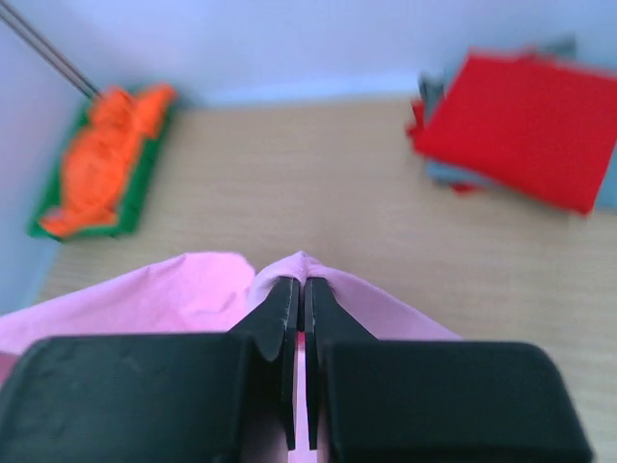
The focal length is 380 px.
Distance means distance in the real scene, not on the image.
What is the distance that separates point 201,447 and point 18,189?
39.18 inches

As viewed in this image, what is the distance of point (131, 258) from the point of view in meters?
0.73

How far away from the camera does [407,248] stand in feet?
1.87

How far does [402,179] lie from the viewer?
0.62 metres

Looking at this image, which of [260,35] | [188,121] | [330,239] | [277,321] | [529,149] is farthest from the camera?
[188,121]

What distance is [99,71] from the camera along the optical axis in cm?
88.4

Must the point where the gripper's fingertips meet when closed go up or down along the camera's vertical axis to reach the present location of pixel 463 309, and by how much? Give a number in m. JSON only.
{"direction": "down", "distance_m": 0.088}

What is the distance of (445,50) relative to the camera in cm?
64.9

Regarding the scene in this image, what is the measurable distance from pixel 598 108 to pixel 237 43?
601 mm

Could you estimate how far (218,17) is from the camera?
68.1cm

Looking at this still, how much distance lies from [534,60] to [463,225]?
257mm

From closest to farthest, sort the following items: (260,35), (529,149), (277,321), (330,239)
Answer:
(277,321), (529,149), (330,239), (260,35)

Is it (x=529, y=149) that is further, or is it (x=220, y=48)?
(x=220, y=48)

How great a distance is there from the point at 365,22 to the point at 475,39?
0.18 metres

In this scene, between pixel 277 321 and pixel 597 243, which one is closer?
pixel 277 321

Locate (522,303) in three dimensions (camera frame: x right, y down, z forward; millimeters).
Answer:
(277, 94, 489)

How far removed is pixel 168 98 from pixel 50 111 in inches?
11.17

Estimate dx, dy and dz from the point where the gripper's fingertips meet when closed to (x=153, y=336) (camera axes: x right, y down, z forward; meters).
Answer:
(-0.012, -0.008, -0.115)

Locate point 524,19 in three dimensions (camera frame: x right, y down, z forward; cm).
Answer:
(33.1, -32.5, 57.5)

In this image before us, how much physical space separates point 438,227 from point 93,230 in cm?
63.7

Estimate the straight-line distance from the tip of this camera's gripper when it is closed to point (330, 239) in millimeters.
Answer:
468

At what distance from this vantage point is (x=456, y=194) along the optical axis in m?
0.58

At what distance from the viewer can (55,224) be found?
0.72 meters

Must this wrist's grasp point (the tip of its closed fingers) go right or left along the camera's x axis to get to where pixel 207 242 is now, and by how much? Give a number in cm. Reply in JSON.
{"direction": "left", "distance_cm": 18.4}

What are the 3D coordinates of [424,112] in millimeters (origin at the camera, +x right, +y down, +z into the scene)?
(191, -198, 628)

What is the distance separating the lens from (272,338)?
8.0cm
